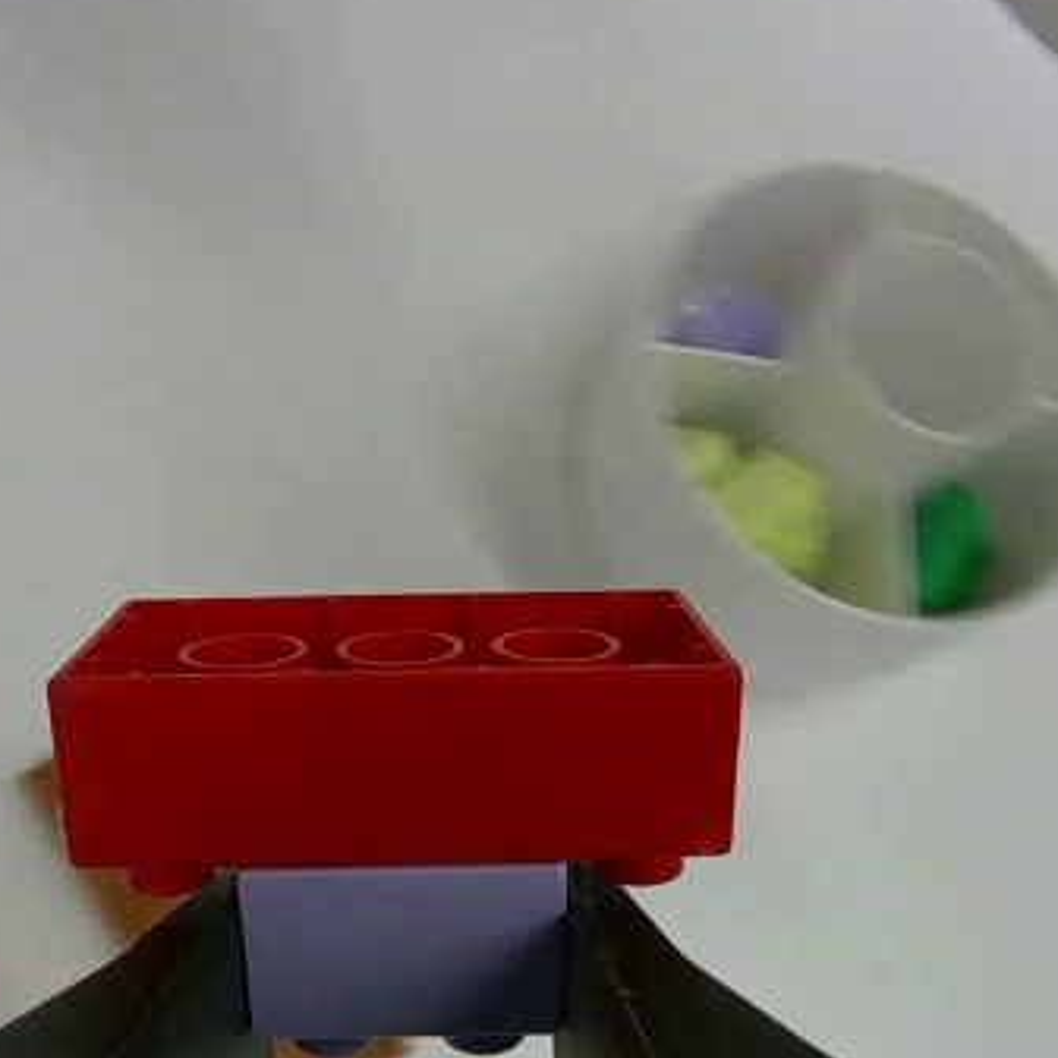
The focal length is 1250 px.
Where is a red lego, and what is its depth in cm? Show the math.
Position in the image: (360, 725)
Opposite edges: (56, 748), (739, 734)
Apparent size = √((739 - 56)² + (748 - 734)²) = 683 px
Real size ≈ 6.4 cm
Distance = focal length · real size / apparent size = 1250 · 6.4 / 683 = 11.7 cm
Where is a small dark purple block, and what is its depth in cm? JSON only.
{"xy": [395, 952], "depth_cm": 12.5}
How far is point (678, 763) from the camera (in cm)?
11.8
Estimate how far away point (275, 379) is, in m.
0.419
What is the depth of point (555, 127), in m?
0.470
